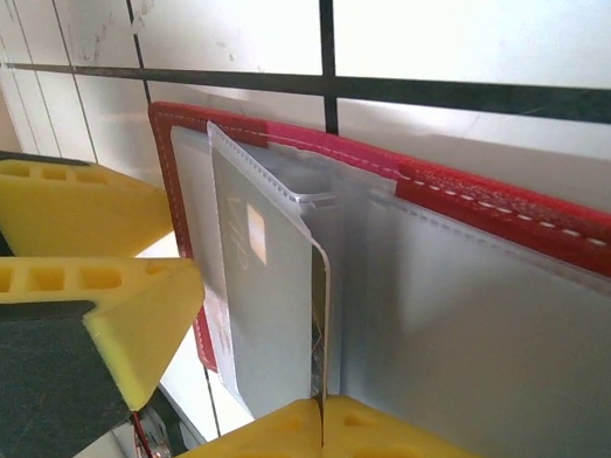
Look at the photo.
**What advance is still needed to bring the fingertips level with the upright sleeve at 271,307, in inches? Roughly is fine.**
1

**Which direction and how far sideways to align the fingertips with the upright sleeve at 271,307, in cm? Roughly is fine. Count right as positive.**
-1

